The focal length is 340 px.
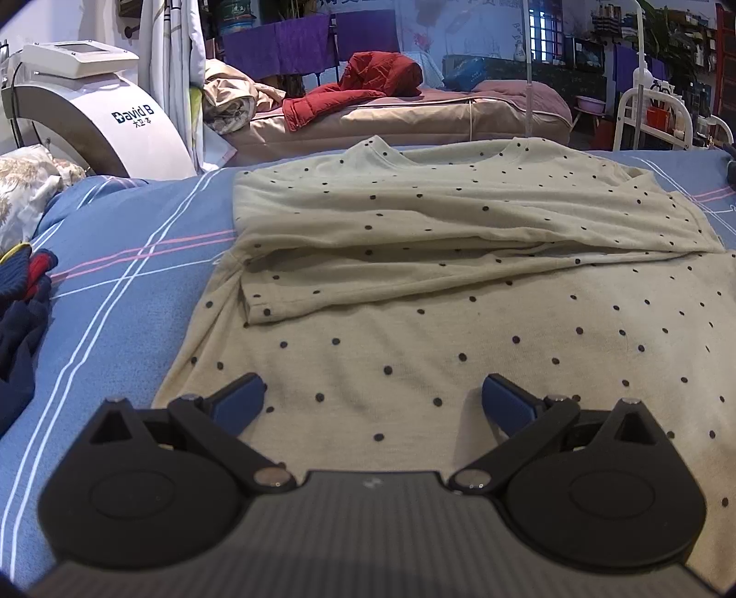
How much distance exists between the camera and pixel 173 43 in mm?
725

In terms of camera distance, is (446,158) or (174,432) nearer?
(174,432)

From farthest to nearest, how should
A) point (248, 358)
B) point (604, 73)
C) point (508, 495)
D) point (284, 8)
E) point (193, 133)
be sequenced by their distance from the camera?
point (604, 73)
point (284, 8)
point (193, 133)
point (248, 358)
point (508, 495)

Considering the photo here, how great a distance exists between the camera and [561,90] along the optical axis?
292.1 centimetres

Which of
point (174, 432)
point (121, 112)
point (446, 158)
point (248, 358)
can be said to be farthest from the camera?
point (121, 112)

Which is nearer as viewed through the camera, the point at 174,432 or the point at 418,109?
the point at 174,432

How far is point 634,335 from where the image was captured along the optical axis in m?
0.149

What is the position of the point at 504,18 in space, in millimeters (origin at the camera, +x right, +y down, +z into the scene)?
(1468, -3060, 2607)

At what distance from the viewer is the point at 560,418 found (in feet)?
0.254

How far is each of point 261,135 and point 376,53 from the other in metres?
0.557

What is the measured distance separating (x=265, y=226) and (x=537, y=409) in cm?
19.4

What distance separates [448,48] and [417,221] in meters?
3.693

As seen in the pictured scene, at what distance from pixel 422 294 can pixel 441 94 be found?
1200mm

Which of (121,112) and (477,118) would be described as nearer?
(121,112)

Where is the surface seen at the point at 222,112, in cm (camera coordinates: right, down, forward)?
(-49.0, -60.5, 92.7)

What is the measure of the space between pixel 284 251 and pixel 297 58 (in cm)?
199.5

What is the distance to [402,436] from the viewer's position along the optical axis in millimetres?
127

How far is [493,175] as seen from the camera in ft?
1.019

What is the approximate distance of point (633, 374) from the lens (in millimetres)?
131

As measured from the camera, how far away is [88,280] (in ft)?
0.779

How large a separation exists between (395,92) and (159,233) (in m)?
1.029

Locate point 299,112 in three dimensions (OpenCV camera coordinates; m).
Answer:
(-0.230, -0.584, 0.963)

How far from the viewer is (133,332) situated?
182 millimetres
